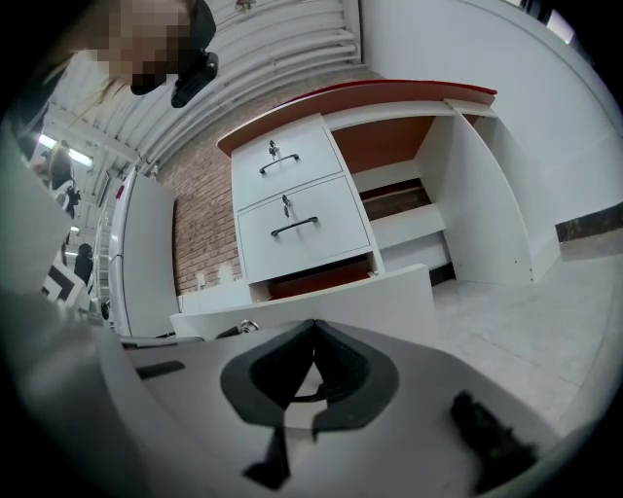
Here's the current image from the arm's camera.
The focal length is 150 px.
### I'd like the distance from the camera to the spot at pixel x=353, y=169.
71.0 cm

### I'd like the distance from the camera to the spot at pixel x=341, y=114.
36.7 cm

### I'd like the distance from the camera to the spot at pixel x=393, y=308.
10.1 cm

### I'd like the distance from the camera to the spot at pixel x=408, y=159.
67.5 cm

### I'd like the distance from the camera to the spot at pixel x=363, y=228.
30.0 cm

